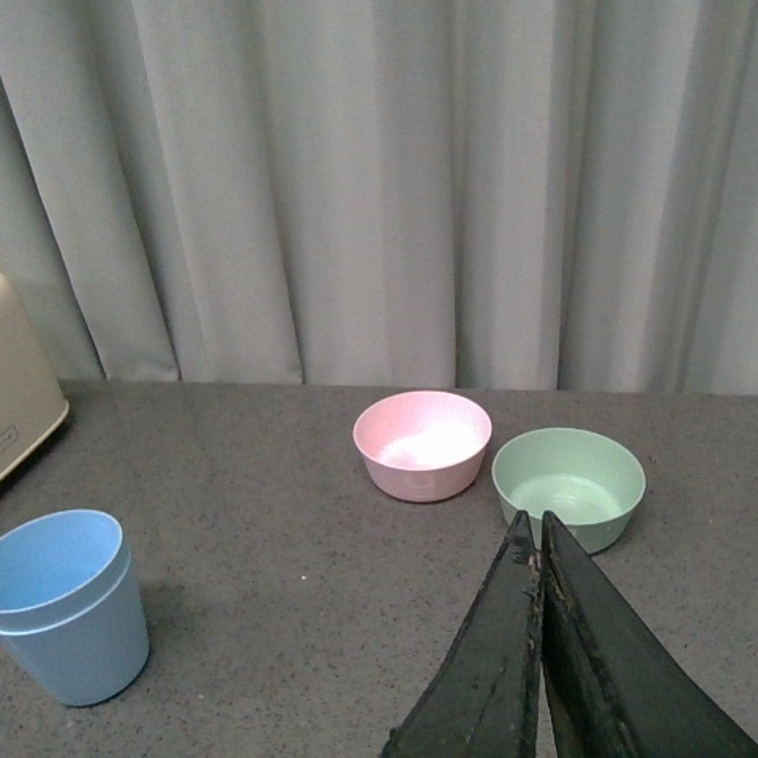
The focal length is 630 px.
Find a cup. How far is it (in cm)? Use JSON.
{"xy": [75, 608], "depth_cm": 32.9}
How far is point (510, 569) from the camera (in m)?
0.083
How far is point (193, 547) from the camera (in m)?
0.489
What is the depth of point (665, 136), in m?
0.563
